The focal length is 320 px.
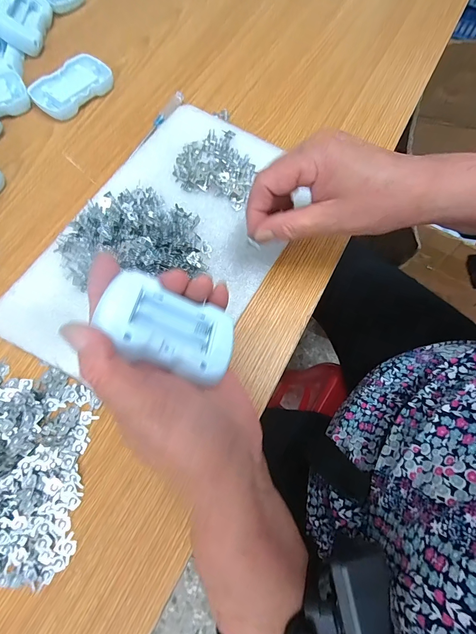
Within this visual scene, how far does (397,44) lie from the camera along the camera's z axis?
42.2 cm

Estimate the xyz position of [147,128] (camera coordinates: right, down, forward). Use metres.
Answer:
(-0.102, -0.214, 0.363)

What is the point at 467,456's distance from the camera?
8.38 inches

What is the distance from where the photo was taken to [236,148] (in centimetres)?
33.9

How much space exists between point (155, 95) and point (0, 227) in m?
0.229

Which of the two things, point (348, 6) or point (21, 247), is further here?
point (348, 6)

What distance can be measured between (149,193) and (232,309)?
14.4 cm

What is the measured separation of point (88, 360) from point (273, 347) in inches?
6.34

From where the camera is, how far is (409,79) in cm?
40.7

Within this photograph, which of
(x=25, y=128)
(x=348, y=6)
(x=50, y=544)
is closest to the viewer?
(x=50, y=544)

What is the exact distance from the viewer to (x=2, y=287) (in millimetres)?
290

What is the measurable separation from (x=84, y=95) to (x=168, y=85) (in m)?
0.098

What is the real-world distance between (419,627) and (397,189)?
0.261 m

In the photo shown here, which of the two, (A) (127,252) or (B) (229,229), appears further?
(B) (229,229)

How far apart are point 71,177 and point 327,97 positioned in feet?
1.032

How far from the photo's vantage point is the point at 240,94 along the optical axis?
0.386 m

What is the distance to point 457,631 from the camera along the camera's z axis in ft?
0.530

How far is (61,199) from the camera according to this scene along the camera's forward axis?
32.5 centimetres

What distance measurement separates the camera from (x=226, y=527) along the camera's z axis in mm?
167

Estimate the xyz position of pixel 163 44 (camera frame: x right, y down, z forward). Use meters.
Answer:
(-0.095, -0.348, 0.409)

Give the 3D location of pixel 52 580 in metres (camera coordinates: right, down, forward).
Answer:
(-0.129, 0.184, 0.224)

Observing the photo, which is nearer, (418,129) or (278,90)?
(278,90)

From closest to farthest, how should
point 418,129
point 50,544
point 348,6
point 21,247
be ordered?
point 50,544 → point 21,247 → point 348,6 → point 418,129
